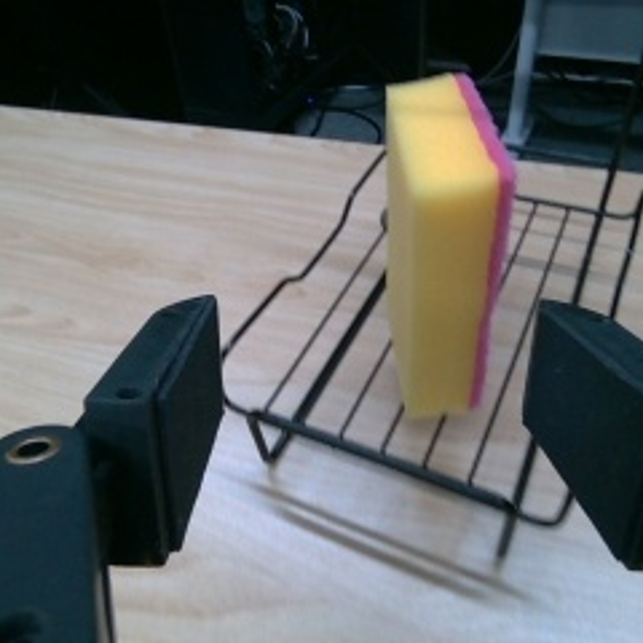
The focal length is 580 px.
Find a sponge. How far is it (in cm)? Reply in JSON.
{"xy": [451, 172], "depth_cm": 16.7}
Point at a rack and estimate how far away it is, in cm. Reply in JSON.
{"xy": [325, 400], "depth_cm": 29.2}
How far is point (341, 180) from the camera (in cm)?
42.9
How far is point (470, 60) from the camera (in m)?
1.885
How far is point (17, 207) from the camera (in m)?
0.453
